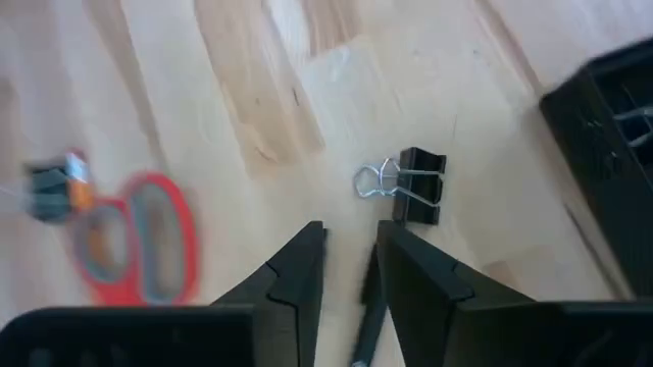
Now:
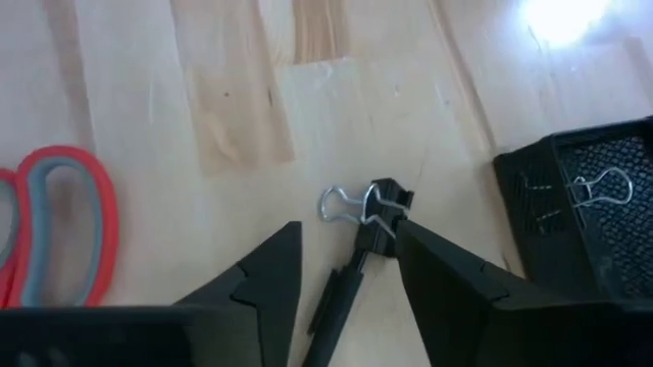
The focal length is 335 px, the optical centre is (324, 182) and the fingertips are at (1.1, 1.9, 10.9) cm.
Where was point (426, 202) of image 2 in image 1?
[465, 162]
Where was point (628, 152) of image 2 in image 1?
out of view
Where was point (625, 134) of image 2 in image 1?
out of view
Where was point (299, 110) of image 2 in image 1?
[322, 100]
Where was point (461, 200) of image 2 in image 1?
[507, 152]
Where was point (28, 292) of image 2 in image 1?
[145, 292]
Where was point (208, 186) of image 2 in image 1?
[256, 188]
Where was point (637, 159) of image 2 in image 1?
out of view
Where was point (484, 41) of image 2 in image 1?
out of view
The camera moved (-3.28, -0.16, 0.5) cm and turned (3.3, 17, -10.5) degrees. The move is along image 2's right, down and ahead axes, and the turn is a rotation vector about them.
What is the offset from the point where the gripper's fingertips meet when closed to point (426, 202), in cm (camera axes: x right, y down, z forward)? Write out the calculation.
In image 1: (465, 162)
Lens distortion: small
Without the rotation = (465, 162) rotated by (-3.3, -17, 10.5) degrees = (358, 198)
Disparity in x = 358 - 426 = -68 px
Pixels from centre = 358 - 324 = 34 px
Depth = (focal length * move right - pixels from centre * move ahead) / disparity = (335 * (-3.28) - 34 * 0.5) / (-68) = (-1098.8 - 17) / (-68) = -1115.8 / (-68) = 16.4 cm
Right of the camera = (x - centre x) * depth / focal length = (426 - 324) * 16.4 / 335 = 5.0 cm
Down from the camera = (y - centre y) * depth / focal length = (202 - 182) * 16.4 / 335 = 1.0 cm
From the fingertips = (right, down, depth) - fingertips = (5.0, 1.0, 16.4) - (1.1, 1.9, 10.9) = (3.9, -0.9, 5.5) cm
Between the fingers? no
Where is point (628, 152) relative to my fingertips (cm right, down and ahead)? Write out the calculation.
In image 1: out of view, so can't triangulate
Depth ~ 17.5 cm
Right of the camera ~ 16.1 cm
Down from the camera ~ -1.6 cm
From the fingertips = (right, down, depth) - fingertips = (16.1, -1.6, 17.5) - (1.1, 1.9, 10.9) = (15.0, -3.5, 6.6) cm
Between the fingers? no
